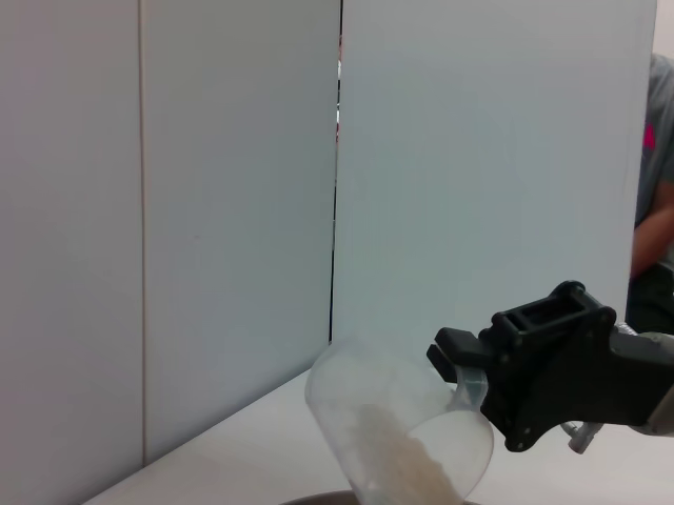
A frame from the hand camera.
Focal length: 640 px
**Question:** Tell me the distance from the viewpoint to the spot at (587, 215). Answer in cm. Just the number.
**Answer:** 80.7

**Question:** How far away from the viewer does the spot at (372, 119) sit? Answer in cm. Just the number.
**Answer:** 90.4

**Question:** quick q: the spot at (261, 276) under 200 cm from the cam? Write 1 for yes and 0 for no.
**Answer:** 1

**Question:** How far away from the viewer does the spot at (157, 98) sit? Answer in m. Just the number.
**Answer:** 0.585

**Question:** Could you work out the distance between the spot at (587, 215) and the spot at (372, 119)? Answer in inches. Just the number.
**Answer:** 12.3

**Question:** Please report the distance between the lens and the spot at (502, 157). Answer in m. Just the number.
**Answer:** 0.838

